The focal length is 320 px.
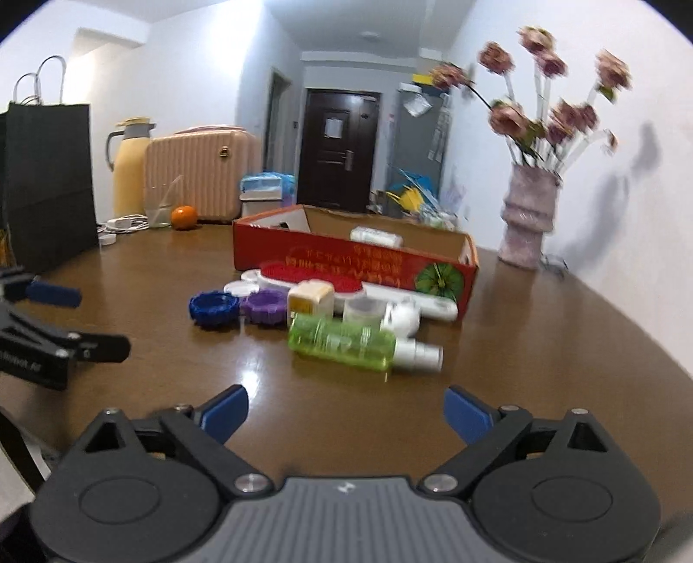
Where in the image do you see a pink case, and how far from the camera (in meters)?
(195,173), 0.668 meters

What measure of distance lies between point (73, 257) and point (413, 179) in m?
2.652

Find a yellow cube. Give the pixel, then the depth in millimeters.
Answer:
(310, 297), 293 millimeters

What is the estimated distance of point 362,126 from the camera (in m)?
4.265

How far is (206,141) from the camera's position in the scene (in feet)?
2.087

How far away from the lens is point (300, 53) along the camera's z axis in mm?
3545

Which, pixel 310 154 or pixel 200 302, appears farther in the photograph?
pixel 310 154

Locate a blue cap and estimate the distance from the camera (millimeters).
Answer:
(213, 310), 291 millimeters

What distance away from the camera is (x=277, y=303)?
0.320 metres

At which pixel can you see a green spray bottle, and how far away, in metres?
[347,342], 0.259 metres

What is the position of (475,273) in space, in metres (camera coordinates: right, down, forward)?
(0.145, -0.045, 0.346)

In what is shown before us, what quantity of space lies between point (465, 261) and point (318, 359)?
308 millimetres

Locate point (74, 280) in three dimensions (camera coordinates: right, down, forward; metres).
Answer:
(-0.430, -0.050, 0.367)

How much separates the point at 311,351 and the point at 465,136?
2.398 metres

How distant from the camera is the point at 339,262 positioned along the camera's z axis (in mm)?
394

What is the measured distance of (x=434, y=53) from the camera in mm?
2789

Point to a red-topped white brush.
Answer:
[312, 275]

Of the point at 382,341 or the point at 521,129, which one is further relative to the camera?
the point at 521,129

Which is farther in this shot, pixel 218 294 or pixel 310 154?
pixel 310 154

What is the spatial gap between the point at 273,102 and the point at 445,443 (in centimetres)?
432.5

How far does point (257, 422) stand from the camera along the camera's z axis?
19.8 centimetres

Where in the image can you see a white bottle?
(376, 236)

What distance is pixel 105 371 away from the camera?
0.210 m
